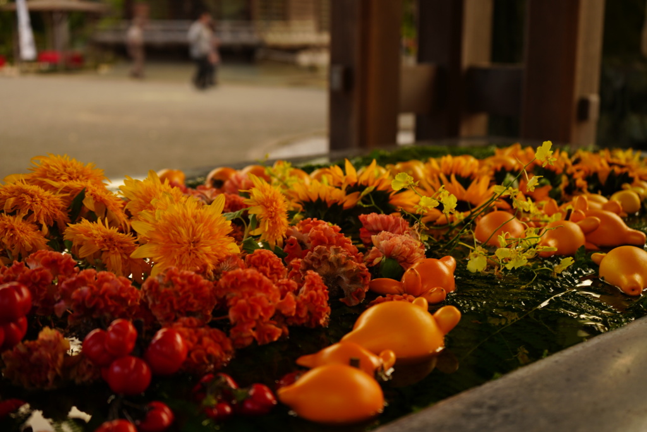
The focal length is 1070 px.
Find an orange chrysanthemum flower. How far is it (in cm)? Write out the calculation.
Location: (185, 235)
Edge pixels: (138, 235), (230, 237)
Apparent span = √((230 − 138)² + (237 − 235)²) = 92 px
Actual span ≈ 6.3 cm
Depth = focal length × actual span / apparent span = 1070 × 6.3 / 92 = 73.3 cm
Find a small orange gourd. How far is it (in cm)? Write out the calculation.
Location: (404, 329)
Edge pixels: (342, 338), (457, 323)
Apparent span = √((457 − 342)² + (338 − 323)²) = 116 px
Actual span ≈ 7.7 cm
Depth = focal length × actual span / apparent span = 1070 × 7.7 / 116 = 71.0 cm
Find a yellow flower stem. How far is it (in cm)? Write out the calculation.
Location: (482, 209)
Edge pixels: (446, 244), (536, 158)
Apparent span = √((536 − 446)² + (244 − 158)²) = 124 px
Actual span ≈ 10.4 cm
Depth = focal length × actual span / apparent span = 1070 × 10.4 / 124 = 89.7 cm
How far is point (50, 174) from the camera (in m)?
0.84
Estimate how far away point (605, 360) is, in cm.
70.0
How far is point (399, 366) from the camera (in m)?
0.70
